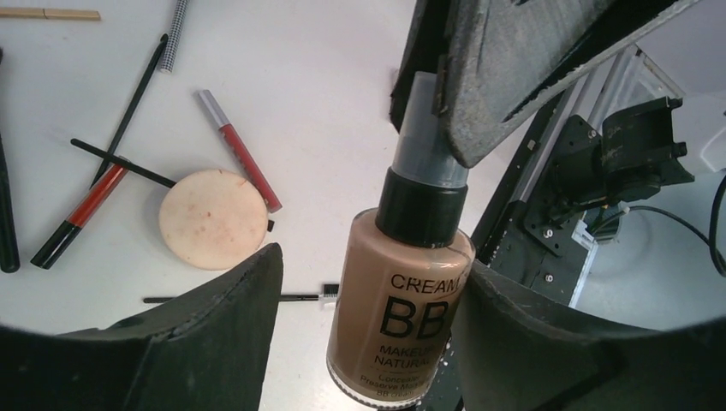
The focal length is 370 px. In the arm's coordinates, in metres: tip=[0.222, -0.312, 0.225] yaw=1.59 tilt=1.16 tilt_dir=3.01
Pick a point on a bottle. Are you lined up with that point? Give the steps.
Bottle: pixel (409, 256)
Going straight down, the gripper lands at: (361, 250)
Offset right in the image ≈ -0.005 m (measured in the arm's xy plane; from this camera angle, the point appears right of the landing spot)
Offset up in the image ≈ -0.009 m
Image right, in the arm's axes = (cos(yaw), sin(yaw)) = (cos(1.59), sin(1.59)) = (-0.019, 1.000)
Image up, in the arm's axes = (-sin(yaw), cos(yaw)) = (-1.000, -0.019)
Move = offset right × image right + offset up × image up = -0.005 × (-0.019, 1.000) + (-0.009) × (-1.000, -0.019) = (0.009, -0.005) m
Target = tip + move = (0.222, -0.312) + (0.009, -0.005) = (0.231, -0.317) m
Distance to move = √(0.009² + (-0.005)²) = 0.010 m
Lined up (within 0.02 m)? 0.010 < 0.02, so yes
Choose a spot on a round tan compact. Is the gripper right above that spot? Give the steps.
Round tan compact: pixel (212, 213)
Going straight down, the gripper lands at: (361, 250)
Offset right in the image ≈ -0.072 m
Offset up in the image ≈ 0.053 m
Image right, in the arm's axes = (cos(yaw), sin(yaw)) = (cos(1.59), sin(1.59)) = (-0.019, 1.000)
Image up, in the arm's axes = (-sin(yaw), cos(yaw)) = (-1.000, -0.019)
Move = offset right × image right + offset up × image up = -0.072 × (-0.019, 1.000) + 0.053 × (-1.000, -0.019) = (-0.052, -0.073) m
Target = tip + move = (0.222, -0.312) + (-0.052, -0.073) = (0.170, -0.385) m
Distance to move = √((-0.052)² + (-0.073)²) = 0.090 m
Lined up (within 0.02 m)? 0.090 ≥ 0.02, so no
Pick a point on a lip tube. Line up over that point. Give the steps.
Lip tube: pixel (67, 233)
Going straight down, the gripper lands at: (361, 250)
Offset right in the image ≈ -0.177 m
Offset up in the image ≈ 0.031 m
Image right, in the arm's axes = (cos(yaw), sin(yaw)) = (cos(1.59), sin(1.59)) = (-0.019, 1.000)
Image up, in the arm's axes = (-sin(yaw), cos(yaw)) = (-1.000, -0.019)
Move = offset right × image right + offset up × image up = -0.177 × (-0.019, 1.000) + 0.031 × (-1.000, -0.019) = (-0.028, -0.178) m
Target = tip + move = (0.222, -0.312) + (-0.028, -0.178) = (0.194, -0.490) m
Distance to move = √((-0.028)² + (-0.178)²) = 0.180 m
Lined up to begin with (within 0.02 m)? 0.180 ≥ 0.02, so no
